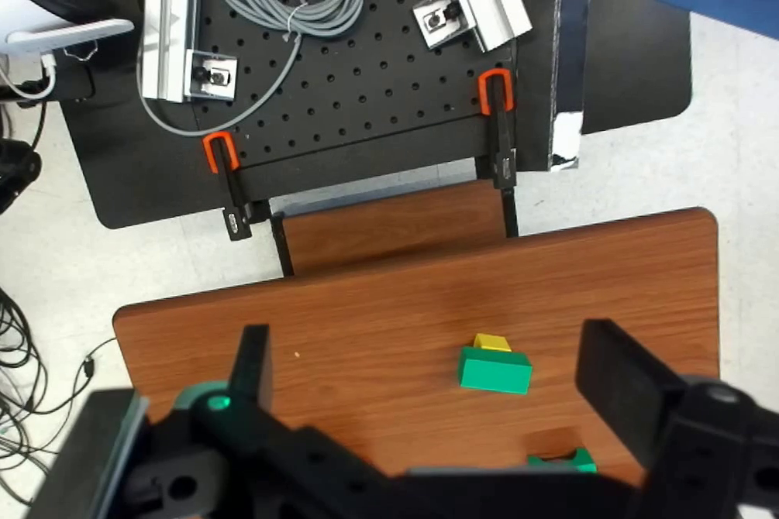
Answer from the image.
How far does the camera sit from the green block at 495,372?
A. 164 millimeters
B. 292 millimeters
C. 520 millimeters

C

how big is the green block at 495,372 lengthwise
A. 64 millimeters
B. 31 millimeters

A

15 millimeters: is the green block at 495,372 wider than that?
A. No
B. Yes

B

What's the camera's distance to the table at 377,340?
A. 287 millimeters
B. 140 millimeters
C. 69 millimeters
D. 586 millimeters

D

